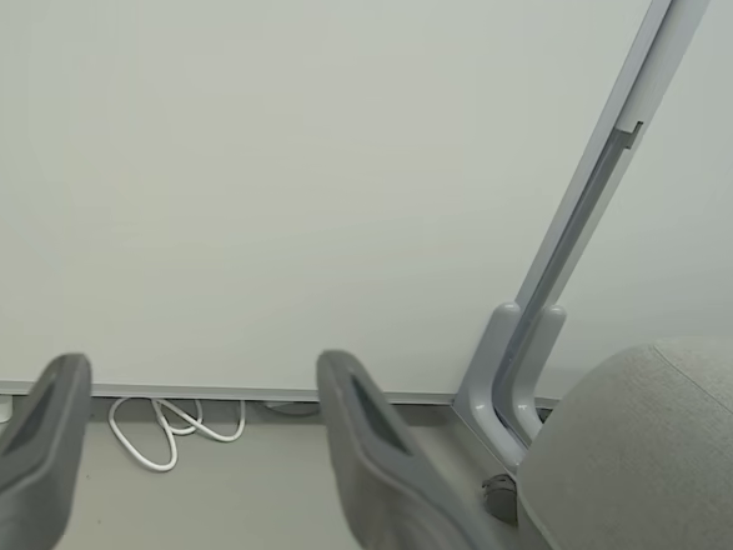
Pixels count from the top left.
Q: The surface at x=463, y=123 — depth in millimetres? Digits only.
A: 760
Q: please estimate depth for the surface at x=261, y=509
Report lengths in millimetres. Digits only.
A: 734
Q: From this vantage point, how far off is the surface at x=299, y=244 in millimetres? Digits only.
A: 750
